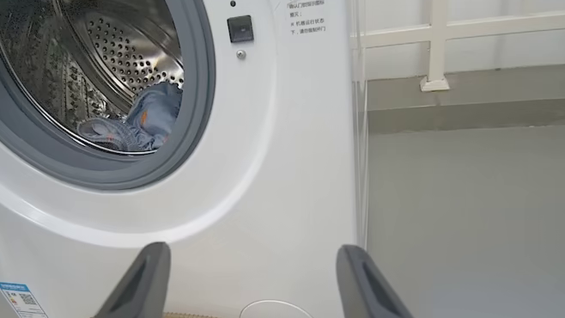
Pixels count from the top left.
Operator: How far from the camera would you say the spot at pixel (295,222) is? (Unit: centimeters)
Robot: 44.4 centimeters.
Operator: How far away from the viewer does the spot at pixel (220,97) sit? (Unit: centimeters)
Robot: 41.0 centimeters.
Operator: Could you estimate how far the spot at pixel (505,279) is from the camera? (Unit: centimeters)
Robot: 65.8 centimeters.
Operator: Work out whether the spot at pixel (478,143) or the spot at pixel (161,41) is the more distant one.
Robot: The spot at pixel (478,143).
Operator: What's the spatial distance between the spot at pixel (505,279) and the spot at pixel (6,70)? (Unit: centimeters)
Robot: 75.5 centimeters.
